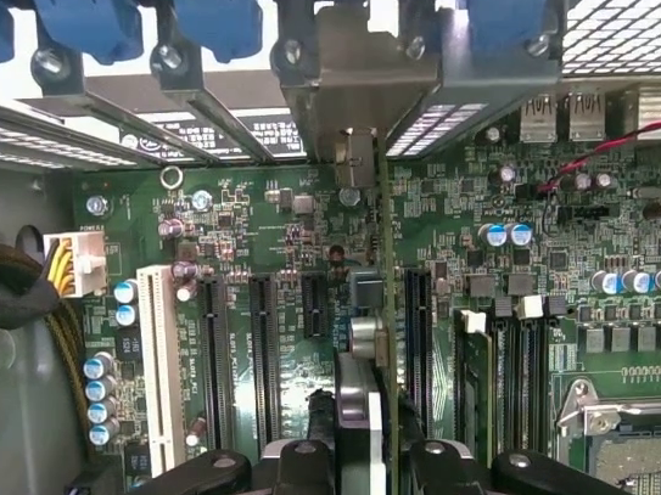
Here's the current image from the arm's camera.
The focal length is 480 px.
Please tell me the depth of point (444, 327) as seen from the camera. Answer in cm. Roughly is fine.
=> 19 cm
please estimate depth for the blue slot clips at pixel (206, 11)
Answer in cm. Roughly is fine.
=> 7 cm
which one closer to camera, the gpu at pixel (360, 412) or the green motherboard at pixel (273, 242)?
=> the gpu
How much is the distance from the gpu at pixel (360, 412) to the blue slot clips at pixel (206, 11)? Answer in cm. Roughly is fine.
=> 9 cm
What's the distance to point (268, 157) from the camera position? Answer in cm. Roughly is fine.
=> 18 cm
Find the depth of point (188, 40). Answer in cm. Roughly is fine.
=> 8 cm
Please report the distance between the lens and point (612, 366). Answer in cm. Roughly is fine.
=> 19 cm
